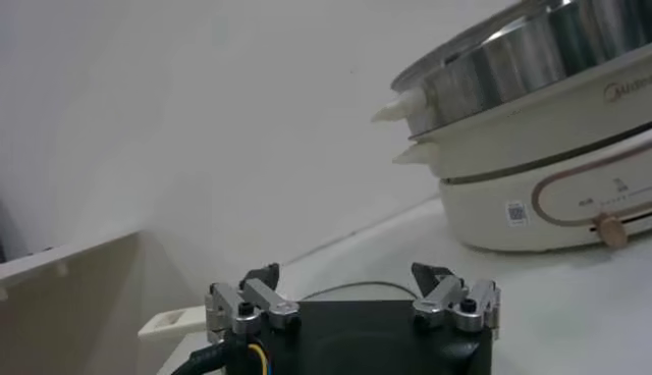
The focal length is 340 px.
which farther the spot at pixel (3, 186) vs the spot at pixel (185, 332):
the spot at pixel (3, 186)
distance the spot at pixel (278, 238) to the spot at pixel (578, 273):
55.3 cm
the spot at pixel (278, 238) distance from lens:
72.9 cm
